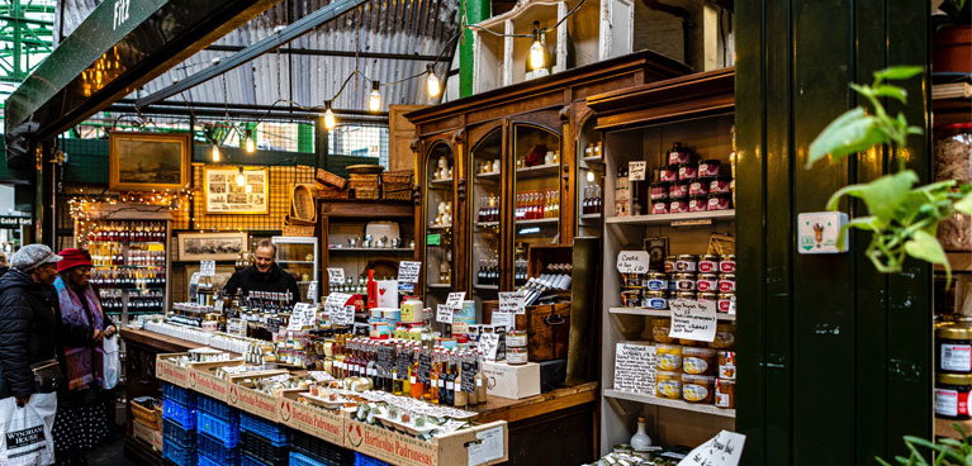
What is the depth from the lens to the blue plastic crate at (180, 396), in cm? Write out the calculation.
Opposite edges: (161, 390), (196, 400)
Actual span across the line of sight ≈ 23.9 cm
Apparent span = sqrt((196 - 161)^2 + (400 - 390)^2) = 36 px
Focal length ≈ 670 px
Distance from the camera = focal length * actual span / apparent span = 670 * 23.9 / 36 = 444.8 cm
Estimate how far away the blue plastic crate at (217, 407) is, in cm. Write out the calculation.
Opposite edges: (196, 401), (237, 416)
Actual span across the line of sight ≈ 25.8 cm
Apparent span = sqrt((237 - 196)^2 + (416 - 401)^2) = 44 px
Distance from the camera = focal length * actual span / apparent span = 670 * 25.8 / 44 = 392.9 cm
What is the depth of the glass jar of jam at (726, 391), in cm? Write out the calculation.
Opposite edges: (725, 379), (723, 408)
Actual span across the line of sight ≈ 12.7 cm
Apparent span = sqrt((725 - 723)^2 + (408 - 379)^2) = 29 px
Distance from the camera = focal length * actual span / apparent span = 670 * 12.7 / 29 = 293.4 cm
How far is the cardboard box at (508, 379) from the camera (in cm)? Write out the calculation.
Opposite edges: (486, 381), (540, 381)
Actual span across the line of sight ≈ 25.3 cm
Apparent span = 540 - 486 = 54 px
Distance from the camera = focal length * actual span / apparent span = 670 * 25.3 / 54 = 313.9 cm
